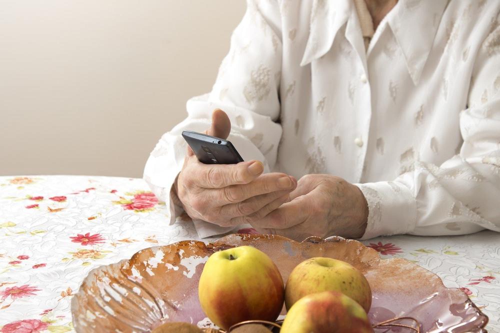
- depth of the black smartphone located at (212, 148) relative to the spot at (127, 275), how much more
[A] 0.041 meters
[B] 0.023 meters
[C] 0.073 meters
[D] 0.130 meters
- D
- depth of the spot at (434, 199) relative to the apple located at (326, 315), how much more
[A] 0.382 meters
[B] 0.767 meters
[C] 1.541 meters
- A
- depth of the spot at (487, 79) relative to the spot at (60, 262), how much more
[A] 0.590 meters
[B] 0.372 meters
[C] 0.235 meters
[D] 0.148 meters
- C
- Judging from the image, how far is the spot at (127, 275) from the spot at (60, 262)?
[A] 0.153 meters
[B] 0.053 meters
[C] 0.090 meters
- A
